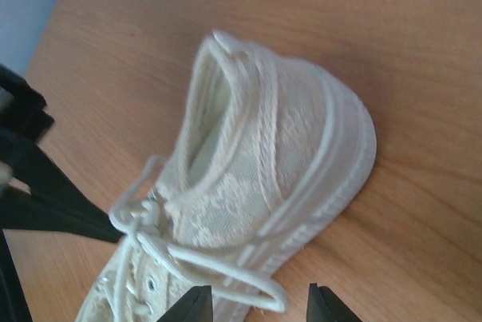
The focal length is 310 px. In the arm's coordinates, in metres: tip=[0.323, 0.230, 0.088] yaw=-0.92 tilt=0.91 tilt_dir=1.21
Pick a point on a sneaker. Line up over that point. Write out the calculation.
Sneaker: pixel (274, 155)
Going straight down, the gripper lands at: (346, 295)
Gap right in the image ≈ -0.001 m
Gap up in the image ≈ 0.053 m
Image right, in the arm's axes = (cos(yaw), sin(yaw)) = (cos(-0.92), sin(-0.92)) = (0.606, -0.796)
Image up, in the arm's axes = (-sin(yaw), cos(yaw)) = (0.796, 0.606)
Move = gap right * image right + gap up * image up = -0.001 * (0.606, -0.796) + 0.053 * (0.796, 0.606) = (0.042, 0.033) m
Goal = tip + move = (0.323, 0.230) + (0.042, 0.033) = (0.365, 0.263) m
Length of the move = sqrt(0.042^2 + 0.033^2) = 0.053 m
Lined up before moving (within 0.02 m)? 0.053 >= 0.02, so no
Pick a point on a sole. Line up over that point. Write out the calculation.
Sole: pixel (337, 173)
Going straight down, the gripper lands at: (346, 295)
Gap right in the image ≈ 0.011 m (measured parallel to the ground, though from here the point appears left of the landing spot)
Gap up in the image ≈ 0.054 m
Image right, in the arm's axes = (cos(yaw), sin(yaw)) = (cos(-0.92), sin(-0.92)) = (0.606, -0.796)
Image up, in the arm's axes = (-sin(yaw), cos(yaw)) = (0.796, 0.606)
Move = gap right * image right + gap up * image up = 0.011 * (0.606, -0.796) + 0.054 * (0.796, 0.606) = (0.050, 0.024) m
Goal = tip + move = (0.323, 0.230) + (0.050, 0.024) = (0.373, 0.254) m
Length of the move = sqrt(0.050^2 + 0.024^2) = 0.055 m
Lined up before moving (within 0.02 m)? 0.055 >= 0.02, so no
